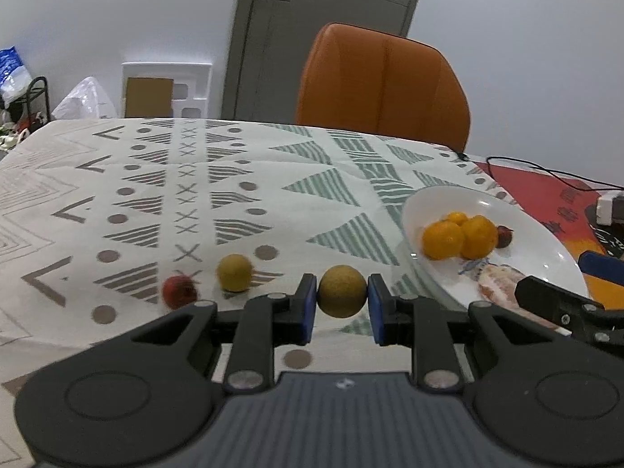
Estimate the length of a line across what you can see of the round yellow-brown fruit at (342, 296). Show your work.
True span ≈ 2.3 cm
Edges: (342, 265), (342, 318)
Span in the image = 318 - 265 = 53 px
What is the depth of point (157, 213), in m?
0.258
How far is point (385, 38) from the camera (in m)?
0.772
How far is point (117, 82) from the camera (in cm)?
129.0
